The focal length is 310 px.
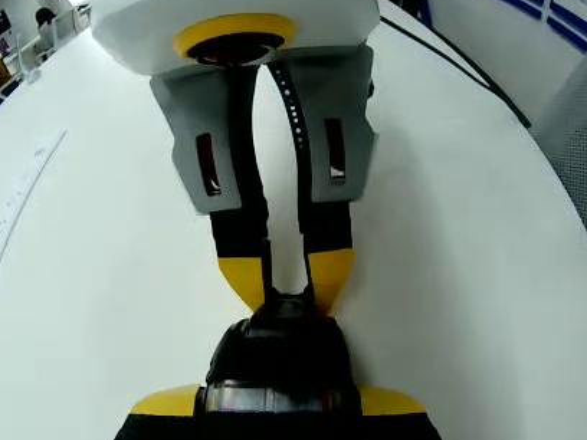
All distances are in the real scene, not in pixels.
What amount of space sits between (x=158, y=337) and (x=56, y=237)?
6.09 inches

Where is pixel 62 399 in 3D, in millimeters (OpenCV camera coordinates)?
(-157, 117, 135)

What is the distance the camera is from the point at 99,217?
0.734 feet

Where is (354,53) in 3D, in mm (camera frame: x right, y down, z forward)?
(23, -62, 101)

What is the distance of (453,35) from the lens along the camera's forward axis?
6.333 feet

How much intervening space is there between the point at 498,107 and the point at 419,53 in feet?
0.47

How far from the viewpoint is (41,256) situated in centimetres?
20.6

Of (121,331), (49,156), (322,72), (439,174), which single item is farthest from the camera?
(49,156)

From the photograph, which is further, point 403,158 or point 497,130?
point 497,130

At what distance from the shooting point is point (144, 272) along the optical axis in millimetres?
189

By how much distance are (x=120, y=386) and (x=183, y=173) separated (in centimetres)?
13.4

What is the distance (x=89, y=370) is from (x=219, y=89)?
184 mm

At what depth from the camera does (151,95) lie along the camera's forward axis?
0.34 m

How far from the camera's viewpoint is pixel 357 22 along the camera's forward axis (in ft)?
0.21

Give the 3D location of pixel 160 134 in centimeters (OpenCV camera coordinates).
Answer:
(-13.4, -8.8, 28.2)

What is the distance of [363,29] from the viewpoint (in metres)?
0.07

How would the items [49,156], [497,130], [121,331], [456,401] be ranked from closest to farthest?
[456,401] → [121,331] → [497,130] → [49,156]

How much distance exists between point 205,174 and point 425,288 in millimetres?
137

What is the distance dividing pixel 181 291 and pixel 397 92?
0.28 m

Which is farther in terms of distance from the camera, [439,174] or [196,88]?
[439,174]

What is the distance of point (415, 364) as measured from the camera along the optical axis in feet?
0.47

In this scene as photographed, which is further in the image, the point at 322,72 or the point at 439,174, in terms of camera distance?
the point at 439,174

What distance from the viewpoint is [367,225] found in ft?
0.65
